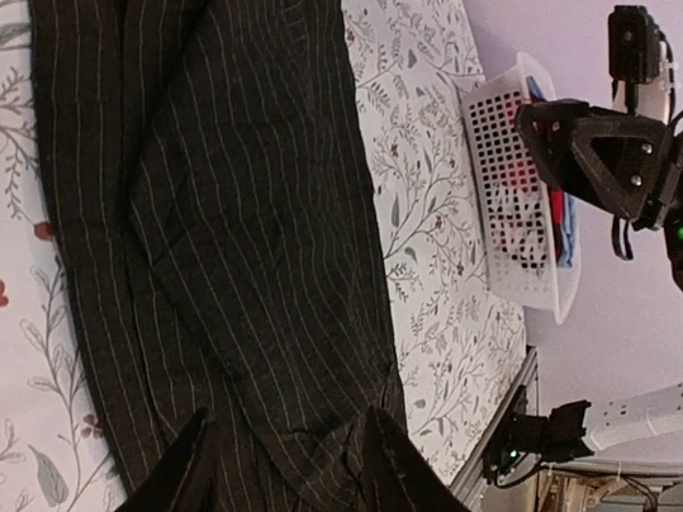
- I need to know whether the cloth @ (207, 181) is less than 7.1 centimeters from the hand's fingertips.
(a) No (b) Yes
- a
